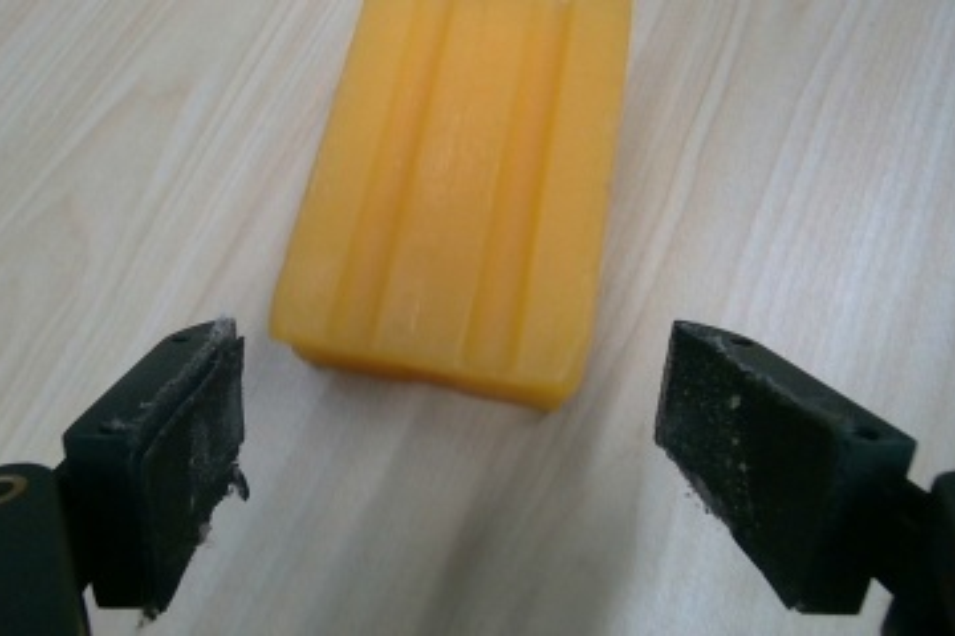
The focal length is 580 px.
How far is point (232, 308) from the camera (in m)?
0.167
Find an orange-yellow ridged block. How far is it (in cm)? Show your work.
Pixel: (441, 274)
Edges: (322, 151), (606, 208)
Span in pixels = √((606 - 322)² + (208 - 151)²) = 290 px
Real span ≈ 6.8 cm
Distance from the camera = focal length · real span / span in pixels = 580 · 6.8 / 290 = 13.6 cm
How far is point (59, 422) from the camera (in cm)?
16.3
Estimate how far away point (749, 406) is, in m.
0.077
